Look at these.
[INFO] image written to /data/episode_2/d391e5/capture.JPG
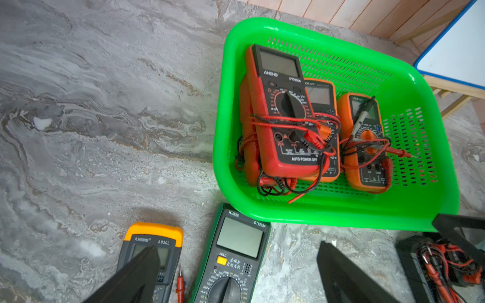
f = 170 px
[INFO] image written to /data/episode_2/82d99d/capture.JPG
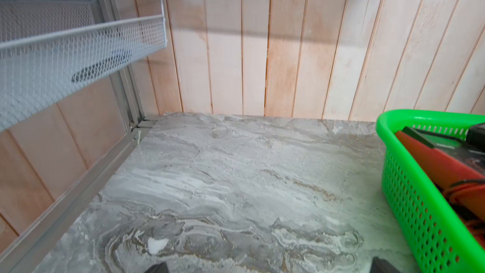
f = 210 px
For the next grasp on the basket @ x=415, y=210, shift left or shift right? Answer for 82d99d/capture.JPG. Right, that's it.
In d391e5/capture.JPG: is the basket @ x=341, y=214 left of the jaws no
